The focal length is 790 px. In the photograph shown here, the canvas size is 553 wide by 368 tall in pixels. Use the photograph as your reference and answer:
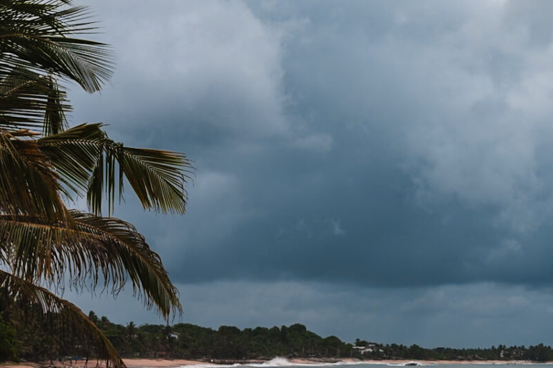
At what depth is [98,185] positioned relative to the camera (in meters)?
8.19

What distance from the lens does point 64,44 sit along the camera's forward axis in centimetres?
833

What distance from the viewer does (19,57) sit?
8.33 m

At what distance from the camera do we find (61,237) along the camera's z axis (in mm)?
7533

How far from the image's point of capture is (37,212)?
678 centimetres

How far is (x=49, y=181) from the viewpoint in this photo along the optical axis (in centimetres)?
652

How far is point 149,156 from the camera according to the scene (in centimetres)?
817

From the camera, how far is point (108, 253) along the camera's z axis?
8166mm

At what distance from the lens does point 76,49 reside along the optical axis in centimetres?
842
